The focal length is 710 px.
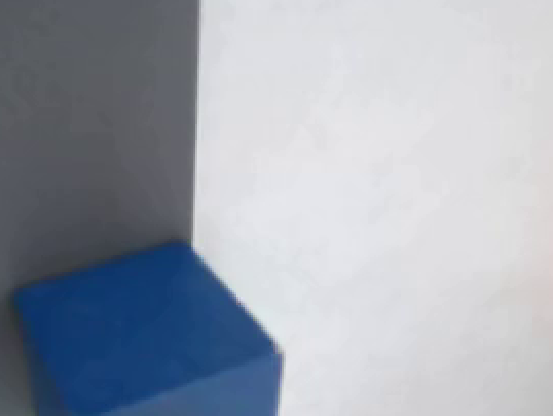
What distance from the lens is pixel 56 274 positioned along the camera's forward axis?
0.537ft

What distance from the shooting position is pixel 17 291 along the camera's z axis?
15.9 cm

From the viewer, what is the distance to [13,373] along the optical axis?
171 mm

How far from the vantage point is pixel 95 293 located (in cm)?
16.0

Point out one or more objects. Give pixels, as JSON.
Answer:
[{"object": "blue cube", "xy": [151, 386]}]

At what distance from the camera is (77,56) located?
142 mm
